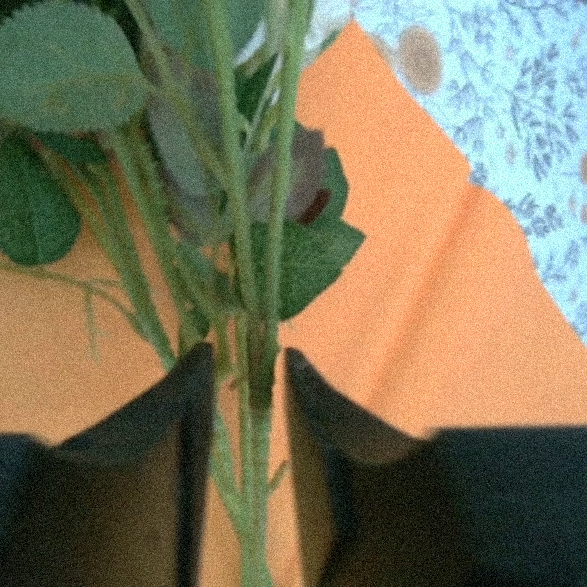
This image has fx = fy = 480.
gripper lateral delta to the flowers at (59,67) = 4.4 cm to the left
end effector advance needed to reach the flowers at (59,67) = 2.8 cm
